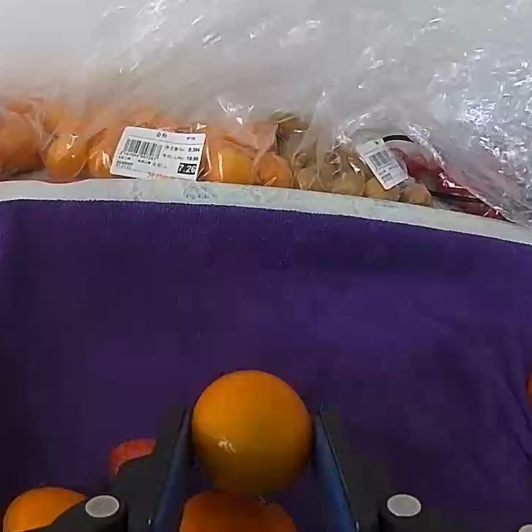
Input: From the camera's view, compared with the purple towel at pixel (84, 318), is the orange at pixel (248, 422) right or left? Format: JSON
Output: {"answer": "right"}
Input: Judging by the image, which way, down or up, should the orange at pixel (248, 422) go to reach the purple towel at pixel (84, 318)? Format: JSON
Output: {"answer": "up"}
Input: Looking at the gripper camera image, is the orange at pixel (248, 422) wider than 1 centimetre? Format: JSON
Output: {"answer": true}
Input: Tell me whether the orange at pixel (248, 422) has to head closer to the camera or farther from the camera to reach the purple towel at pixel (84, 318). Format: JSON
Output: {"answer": "farther"}
